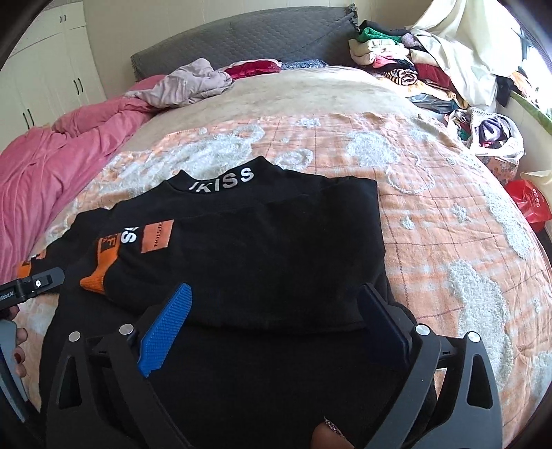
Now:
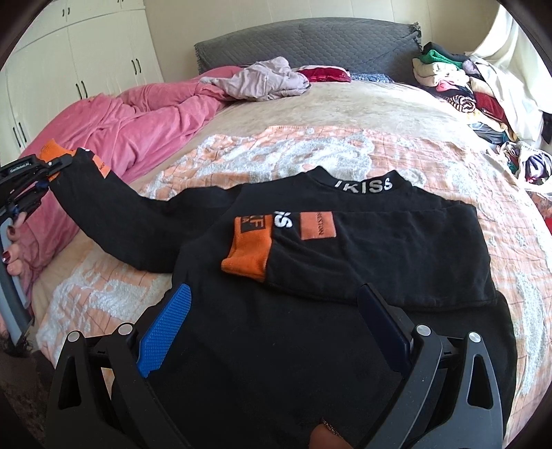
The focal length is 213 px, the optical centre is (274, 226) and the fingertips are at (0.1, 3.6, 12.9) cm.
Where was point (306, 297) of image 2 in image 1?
[130, 311]
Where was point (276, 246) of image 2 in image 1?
[117, 263]
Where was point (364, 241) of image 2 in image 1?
[195, 248]
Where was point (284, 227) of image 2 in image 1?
[127, 242]
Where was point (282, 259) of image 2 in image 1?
[115, 275]
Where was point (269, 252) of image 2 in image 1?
[107, 270]
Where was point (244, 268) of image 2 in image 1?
[92, 285]
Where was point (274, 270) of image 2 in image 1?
[109, 286]
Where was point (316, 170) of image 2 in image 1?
[178, 175]
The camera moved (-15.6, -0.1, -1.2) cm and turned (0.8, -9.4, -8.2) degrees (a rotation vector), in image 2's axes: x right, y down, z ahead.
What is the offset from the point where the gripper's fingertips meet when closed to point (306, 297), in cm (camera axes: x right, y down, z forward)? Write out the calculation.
In image 1: (130, 311)
Lens distortion: too large to triangulate
Depth: about 19.5 cm
Right of the camera: about 3.1 cm
Down from the camera: about 6.8 cm
Offset = (right, down, depth) - fingertips = (3.1, 6.8, 19.5) - (0.1, 3.6, 12.9) = (3.0, 3.2, 6.6) cm
Between the fingers? no
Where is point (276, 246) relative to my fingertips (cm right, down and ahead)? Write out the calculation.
In image 1: (117, 263)
Lens distortion: too large to triangulate
Depth: about 23.0 cm
Right of the camera = (x - centre x) * depth / focal length = (276 - 274) * 23.0 / 213 = 0.2 cm
Down from the camera = (y - centre y) * depth / focal length = (246 - 226) * 23.0 / 213 = 2.2 cm
Offset = (right, down, depth) - fingertips = (0.2, 2.2, 23.0) - (0.1, 3.6, 12.9) = (0.1, -1.4, 10.1) cm
Between the fingers? no
